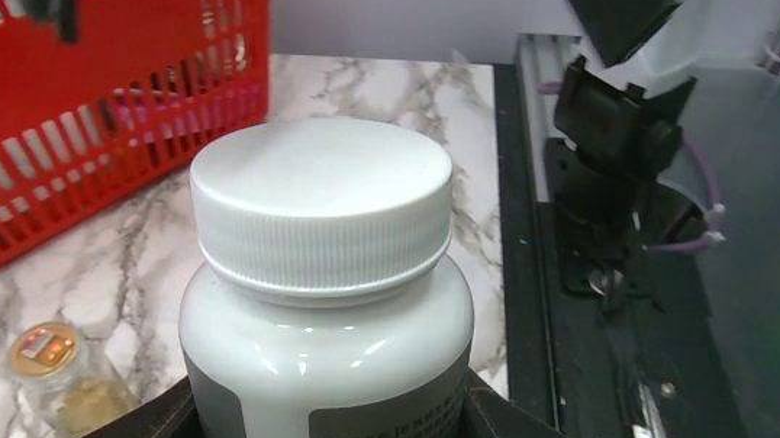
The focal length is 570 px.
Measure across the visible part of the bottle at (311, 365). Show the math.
True size: about 4.5 cm
Edges: (187, 365), (466, 365)
Size in the image = 466 - 187 = 279 px
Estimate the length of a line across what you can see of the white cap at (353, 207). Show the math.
True size: about 3.6 cm
Edges: (195, 207), (450, 207)
Size in the image = 450 - 195 = 255 px
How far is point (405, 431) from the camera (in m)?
0.088
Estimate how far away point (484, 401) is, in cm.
10.7
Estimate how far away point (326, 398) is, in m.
0.080
